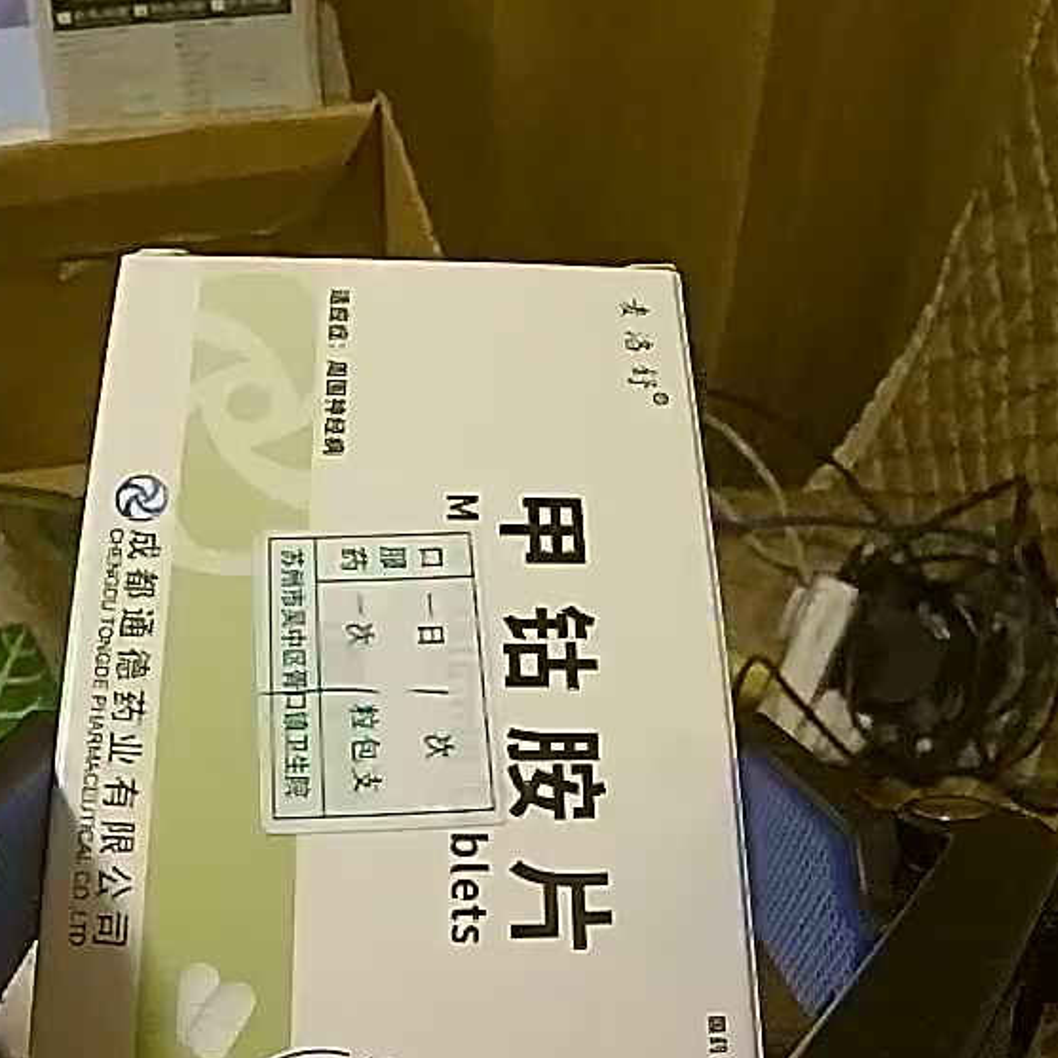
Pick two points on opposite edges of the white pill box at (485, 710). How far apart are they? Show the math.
Physical size ≈ 6.2 cm
Edge pixels: (66, 700), (729, 716)
Size in pixels = √((729 − 66)² + (716 − 700)²) = 663 px
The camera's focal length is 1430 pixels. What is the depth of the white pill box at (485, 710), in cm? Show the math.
Depth = focal length × physical size / size in pixels = 1430 × 6.2 / 663 = 13.4 cm
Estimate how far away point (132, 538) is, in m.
0.14
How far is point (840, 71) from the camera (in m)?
0.86
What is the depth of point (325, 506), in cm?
14.1
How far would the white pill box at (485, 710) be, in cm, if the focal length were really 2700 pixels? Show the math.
Depth = focal length × physical size / size in pixels = 2700 × 6.2 / 663 = 25.2 cm
